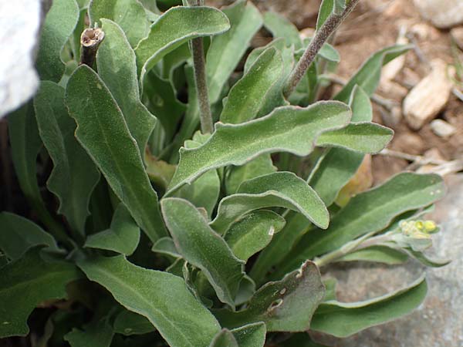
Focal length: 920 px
- more remote of the stone at column 427, row 96 and the elongated leaf at column 269, row 139: the stone
- more remote of the spot at column 346, row 72 and the spot at column 245, row 84: the spot at column 346, row 72
- the spot at column 187, row 135 depth value: 272 millimeters
- the spot at column 368, row 268 distance from lens: 278 millimeters
- spatial distance the stone at column 427, row 96 to the spot at column 368, row 268: 76 millimeters
- d(the elongated leaf at column 269, row 139, the spot at column 346, row 72): 121 millimeters
